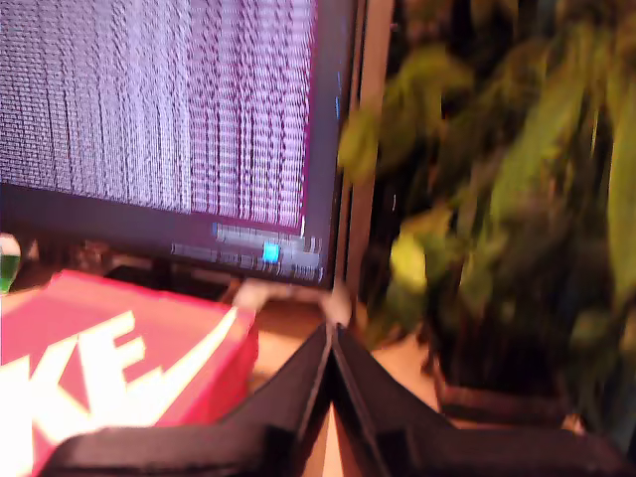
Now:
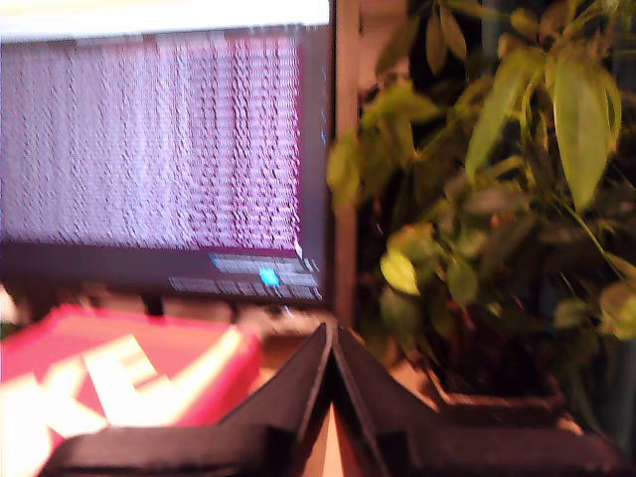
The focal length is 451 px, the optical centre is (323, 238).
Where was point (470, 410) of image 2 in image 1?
[472, 404]
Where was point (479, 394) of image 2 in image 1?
[483, 388]
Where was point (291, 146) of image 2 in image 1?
[302, 114]
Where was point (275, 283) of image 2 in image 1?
[277, 261]
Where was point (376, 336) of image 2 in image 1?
[381, 316]
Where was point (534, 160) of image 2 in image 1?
[576, 157]
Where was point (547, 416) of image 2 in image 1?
[550, 416]
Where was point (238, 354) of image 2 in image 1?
[233, 340]
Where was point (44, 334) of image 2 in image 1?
[38, 299]
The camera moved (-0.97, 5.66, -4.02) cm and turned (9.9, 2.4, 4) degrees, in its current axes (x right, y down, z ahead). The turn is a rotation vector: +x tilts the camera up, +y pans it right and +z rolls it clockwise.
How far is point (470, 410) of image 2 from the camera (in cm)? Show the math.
Match in image 1: (472, 404)
Lens distortion: small
With the camera's turn undone = (472, 404) rotated by (-9.9, -2.4, -4) degrees = (477, 485)
Shift in y = 485 − 410 = 75 px
Pixels from centre = 485 − 238 = 247 px
Depth = (focal length × move down − pixels from centre × move ahead) / shift = (451 × 5.66 − 247 × (-4.02)) / 75 = (2552.66 − (-992.94)) / 75 = 3545.6 / 75 = 47.3 cm
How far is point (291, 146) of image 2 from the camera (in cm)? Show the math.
Match in image 1: (302, 114)
Lens distortion: small
With the camera's turn undone = (302, 114) rotated by (-9.9, -2.4, -4) degrees = (278, 197)
Shift in y = 197 − 146 = 51 px
Pixels from centre = 197 − 238 = -41 px
Depth = (focal length × move down − pixels from centre × move ahead) / shift = (451 × 5.66 − (-41) × (-4.02)) / 51 = (2552.66 − 164.82) / 51 = 2387.84 / 51 = 46.8 cm
